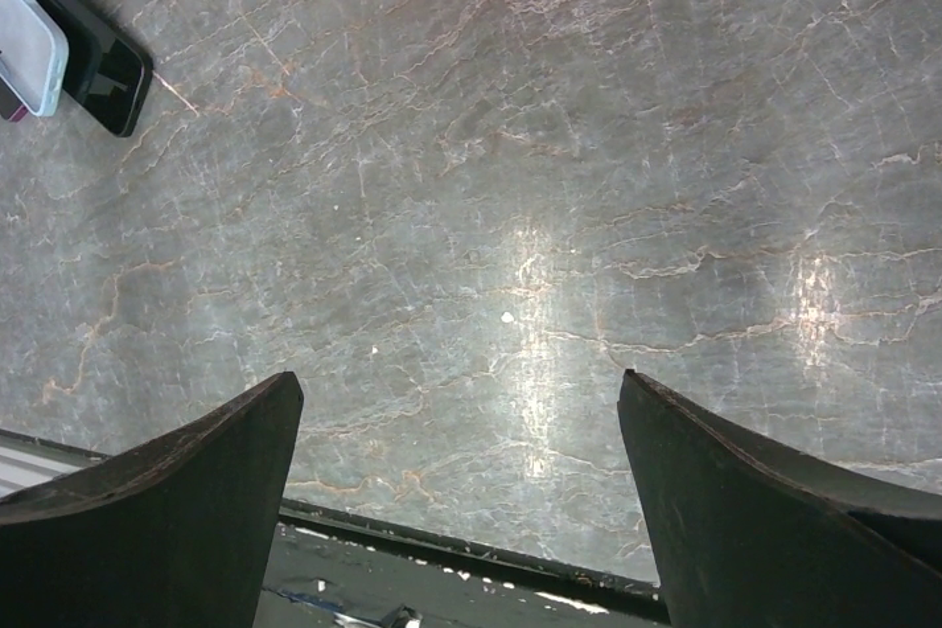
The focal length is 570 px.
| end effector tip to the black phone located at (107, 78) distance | 17.4in |
